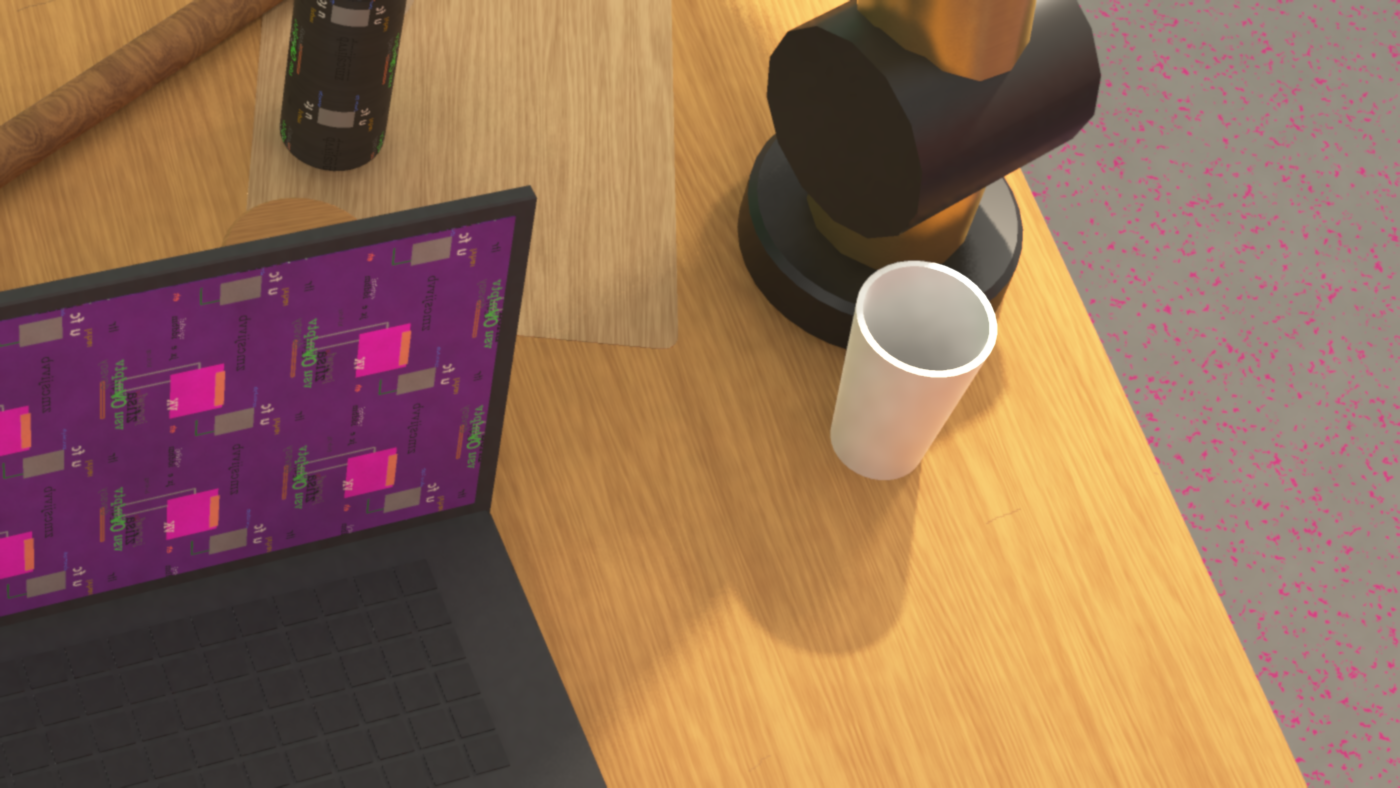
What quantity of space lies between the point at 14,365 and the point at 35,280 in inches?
10.11

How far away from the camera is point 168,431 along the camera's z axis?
1.299 metres

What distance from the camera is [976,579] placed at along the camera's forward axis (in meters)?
1.479

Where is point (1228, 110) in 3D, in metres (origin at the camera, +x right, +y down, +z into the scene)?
(0.462, -0.248, 2.708)

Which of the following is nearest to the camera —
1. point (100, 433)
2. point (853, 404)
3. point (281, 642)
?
point (100, 433)

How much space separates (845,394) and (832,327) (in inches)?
2.71

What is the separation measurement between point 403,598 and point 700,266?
10.27 inches

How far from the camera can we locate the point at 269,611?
4.533 ft

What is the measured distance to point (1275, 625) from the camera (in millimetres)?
2395

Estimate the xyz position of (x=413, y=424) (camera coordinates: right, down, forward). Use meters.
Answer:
(-0.126, 0.013, 1.364)

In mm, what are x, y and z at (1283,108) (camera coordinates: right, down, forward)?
(513, -251, 2722)

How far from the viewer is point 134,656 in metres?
1.356

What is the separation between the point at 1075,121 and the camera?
4.875ft

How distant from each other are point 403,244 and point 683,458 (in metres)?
0.263

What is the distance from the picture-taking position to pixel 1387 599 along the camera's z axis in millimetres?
2429

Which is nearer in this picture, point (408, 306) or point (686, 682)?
point (408, 306)

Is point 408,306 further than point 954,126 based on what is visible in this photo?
No

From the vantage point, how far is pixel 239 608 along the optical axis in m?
1.380

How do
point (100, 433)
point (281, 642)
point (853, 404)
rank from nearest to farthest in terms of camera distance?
point (100, 433)
point (281, 642)
point (853, 404)

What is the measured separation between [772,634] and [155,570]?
11.24 inches

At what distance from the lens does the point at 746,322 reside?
1.544m

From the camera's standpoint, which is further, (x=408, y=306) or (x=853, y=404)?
(x=853, y=404)

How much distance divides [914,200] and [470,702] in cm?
30.9
